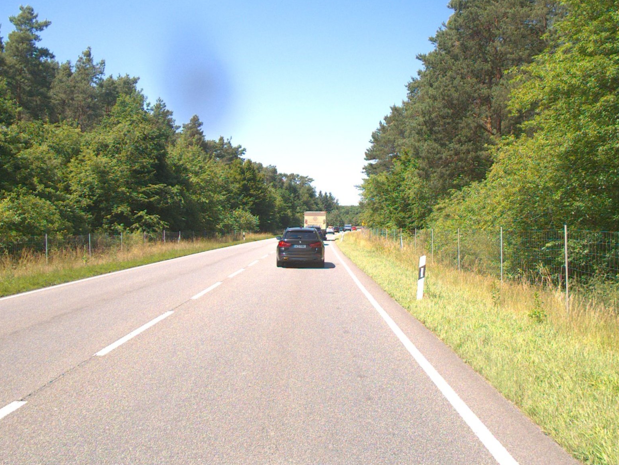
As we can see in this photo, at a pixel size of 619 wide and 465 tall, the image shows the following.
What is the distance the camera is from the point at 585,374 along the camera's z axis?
6648 millimetres

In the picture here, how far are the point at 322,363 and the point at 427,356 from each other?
1.31 meters

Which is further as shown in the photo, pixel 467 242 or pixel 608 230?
pixel 467 242

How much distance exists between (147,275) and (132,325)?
10.6 metres

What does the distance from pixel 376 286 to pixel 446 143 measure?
2948 cm

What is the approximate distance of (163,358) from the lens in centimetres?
754

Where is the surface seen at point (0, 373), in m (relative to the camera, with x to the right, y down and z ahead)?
(-3.19, 1.38, 6.72)

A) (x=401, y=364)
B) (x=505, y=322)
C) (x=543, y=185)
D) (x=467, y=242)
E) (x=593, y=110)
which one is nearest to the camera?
(x=401, y=364)

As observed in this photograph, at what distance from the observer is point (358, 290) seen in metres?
16.0

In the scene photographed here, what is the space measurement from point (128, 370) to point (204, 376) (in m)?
0.87

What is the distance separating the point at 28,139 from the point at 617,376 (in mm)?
35294

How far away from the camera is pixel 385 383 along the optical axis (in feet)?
21.1

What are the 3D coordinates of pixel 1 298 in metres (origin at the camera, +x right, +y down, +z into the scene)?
(-6.56, 1.33, 13.85)

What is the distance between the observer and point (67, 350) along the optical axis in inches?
316

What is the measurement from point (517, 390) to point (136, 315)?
714 centimetres

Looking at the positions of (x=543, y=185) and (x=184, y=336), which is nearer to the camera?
(x=184, y=336)

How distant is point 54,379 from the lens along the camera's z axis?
6.44 metres

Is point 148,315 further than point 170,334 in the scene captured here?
Yes

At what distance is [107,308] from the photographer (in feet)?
39.9

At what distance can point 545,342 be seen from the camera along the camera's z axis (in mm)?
8291

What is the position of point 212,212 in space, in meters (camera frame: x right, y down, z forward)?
(-9.89, -1.96, 66.27)

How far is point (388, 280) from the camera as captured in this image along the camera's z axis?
17.6 m

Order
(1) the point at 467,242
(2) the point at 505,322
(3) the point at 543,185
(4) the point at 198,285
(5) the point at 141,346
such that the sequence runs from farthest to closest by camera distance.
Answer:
(1) the point at 467,242
(3) the point at 543,185
(4) the point at 198,285
(2) the point at 505,322
(5) the point at 141,346
